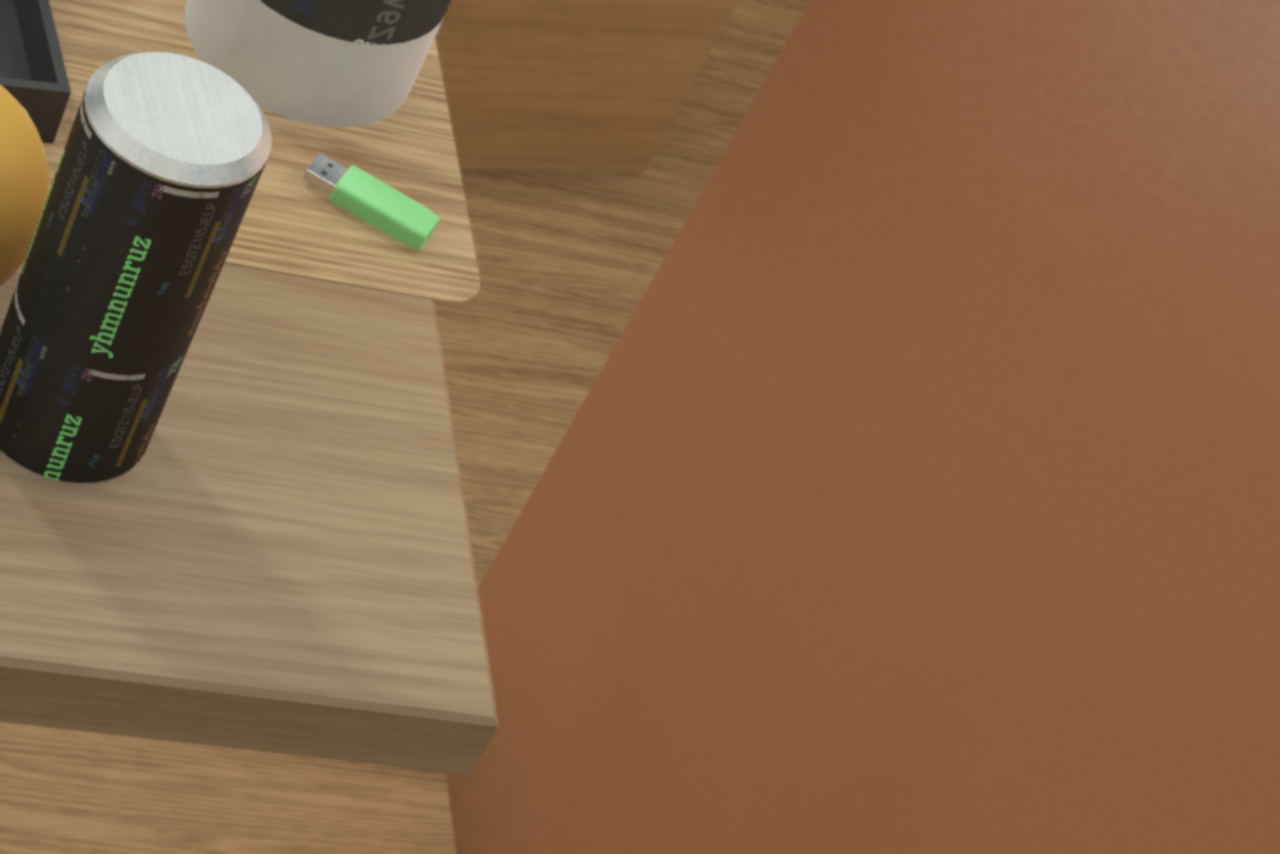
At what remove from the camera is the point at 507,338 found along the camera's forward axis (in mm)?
2175

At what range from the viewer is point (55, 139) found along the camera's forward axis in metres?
0.929

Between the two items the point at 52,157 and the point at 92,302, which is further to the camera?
the point at 52,157

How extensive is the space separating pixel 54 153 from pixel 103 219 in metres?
0.182

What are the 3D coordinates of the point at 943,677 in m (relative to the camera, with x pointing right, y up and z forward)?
(0.140, -0.115, 1.265)

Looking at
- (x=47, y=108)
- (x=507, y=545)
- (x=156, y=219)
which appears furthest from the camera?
(x=507, y=545)

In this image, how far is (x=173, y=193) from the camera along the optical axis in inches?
29.25

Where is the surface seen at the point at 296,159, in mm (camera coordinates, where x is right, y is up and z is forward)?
(-122, 95, 972)

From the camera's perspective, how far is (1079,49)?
1.241 metres

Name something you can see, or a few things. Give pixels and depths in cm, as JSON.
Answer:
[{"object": "can", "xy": [124, 262], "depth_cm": 76.0}]

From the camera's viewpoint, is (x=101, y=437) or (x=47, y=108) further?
(x=47, y=108)

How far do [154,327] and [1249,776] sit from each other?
18.95 inches

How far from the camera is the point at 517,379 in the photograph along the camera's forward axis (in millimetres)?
2147

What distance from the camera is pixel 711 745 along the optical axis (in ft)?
4.851

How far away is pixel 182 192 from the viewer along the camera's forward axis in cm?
74.3

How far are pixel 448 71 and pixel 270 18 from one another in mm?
1241

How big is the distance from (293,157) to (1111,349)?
1.279ft

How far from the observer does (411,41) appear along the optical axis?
97.9 cm
